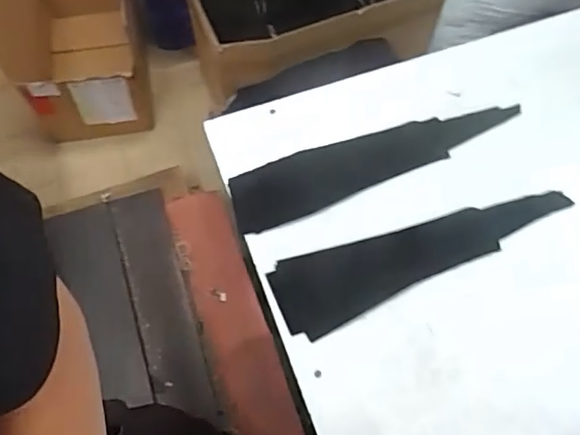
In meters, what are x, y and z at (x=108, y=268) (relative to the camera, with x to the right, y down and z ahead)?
(-0.489, 0.137, 1.471)

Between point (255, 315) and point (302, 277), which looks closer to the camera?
point (302, 277)

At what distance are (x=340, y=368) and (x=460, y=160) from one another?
37.6 centimetres

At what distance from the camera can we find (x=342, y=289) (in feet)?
2.616

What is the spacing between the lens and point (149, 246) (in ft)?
4.940

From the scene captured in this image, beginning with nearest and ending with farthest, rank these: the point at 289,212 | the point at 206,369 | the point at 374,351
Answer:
the point at 374,351, the point at 289,212, the point at 206,369

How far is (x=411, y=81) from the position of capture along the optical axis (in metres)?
0.921

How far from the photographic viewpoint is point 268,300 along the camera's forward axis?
0.791m

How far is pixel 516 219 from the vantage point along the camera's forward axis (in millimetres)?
835

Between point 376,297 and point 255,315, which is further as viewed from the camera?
point 255,315

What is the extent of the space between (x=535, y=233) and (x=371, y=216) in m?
0.246

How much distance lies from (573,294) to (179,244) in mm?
1012

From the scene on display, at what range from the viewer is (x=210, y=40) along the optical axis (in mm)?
1239

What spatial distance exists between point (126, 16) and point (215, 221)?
2.690 feet

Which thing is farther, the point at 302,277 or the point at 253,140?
the point at 253,140

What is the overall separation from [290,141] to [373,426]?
0.445 metres

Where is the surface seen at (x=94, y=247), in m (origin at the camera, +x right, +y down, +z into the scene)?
(-0.532, 0.082, 1.487)

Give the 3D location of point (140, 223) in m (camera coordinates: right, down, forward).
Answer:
(-0.418, 0.016, 1.528)

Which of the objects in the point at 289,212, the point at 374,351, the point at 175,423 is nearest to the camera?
the point at 374,351

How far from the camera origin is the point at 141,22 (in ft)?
5.946

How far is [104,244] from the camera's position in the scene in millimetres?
1496

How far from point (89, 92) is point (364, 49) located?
2.546ft

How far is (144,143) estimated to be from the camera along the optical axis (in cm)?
174.3
